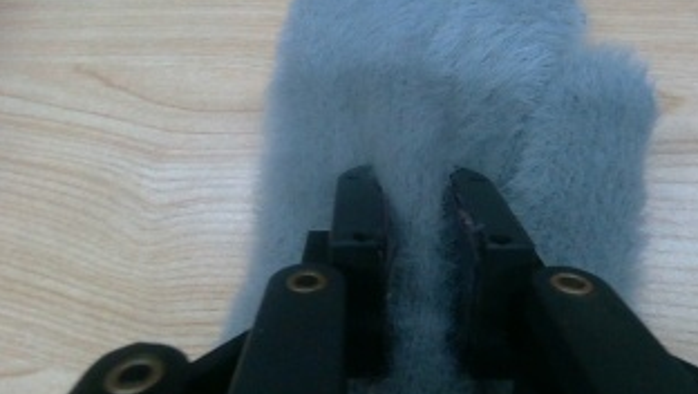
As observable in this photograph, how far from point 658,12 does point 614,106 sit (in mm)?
64

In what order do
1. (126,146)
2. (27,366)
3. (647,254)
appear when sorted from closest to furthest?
1. (647,254)
2. (27,366)
3. (126,146)

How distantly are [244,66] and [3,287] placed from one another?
9.5 centimetres

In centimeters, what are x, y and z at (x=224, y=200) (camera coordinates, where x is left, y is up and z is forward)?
(3.5, -0.1, 13.9)

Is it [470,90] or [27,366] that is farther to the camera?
[27,366]

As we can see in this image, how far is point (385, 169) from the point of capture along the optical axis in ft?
0.306

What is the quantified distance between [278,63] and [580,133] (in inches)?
3.58

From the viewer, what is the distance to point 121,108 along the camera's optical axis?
15.9 cm

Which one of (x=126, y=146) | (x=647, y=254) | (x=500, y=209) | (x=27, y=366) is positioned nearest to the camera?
(x=500, y=209)

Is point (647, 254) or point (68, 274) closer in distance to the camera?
point (647, 254)

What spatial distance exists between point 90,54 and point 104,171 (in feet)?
0.165

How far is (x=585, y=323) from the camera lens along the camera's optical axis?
0.202 feet

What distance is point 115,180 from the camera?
14.8 cm

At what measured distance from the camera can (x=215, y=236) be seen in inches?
5.32

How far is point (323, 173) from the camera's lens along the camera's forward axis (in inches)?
4.01

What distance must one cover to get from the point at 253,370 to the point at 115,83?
141mm

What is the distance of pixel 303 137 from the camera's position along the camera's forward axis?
0.361 feet

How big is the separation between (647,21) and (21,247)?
0.644 ft

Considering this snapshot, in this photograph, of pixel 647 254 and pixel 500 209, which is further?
pixel 647 254

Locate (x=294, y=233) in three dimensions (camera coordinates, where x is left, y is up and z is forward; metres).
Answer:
(0.012, -0.008, 0.107)

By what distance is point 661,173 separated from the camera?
11.9 cm

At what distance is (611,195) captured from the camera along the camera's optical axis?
0.323 feet

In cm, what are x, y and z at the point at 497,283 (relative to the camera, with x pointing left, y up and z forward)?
(-2.2, -1.3, 7.3)
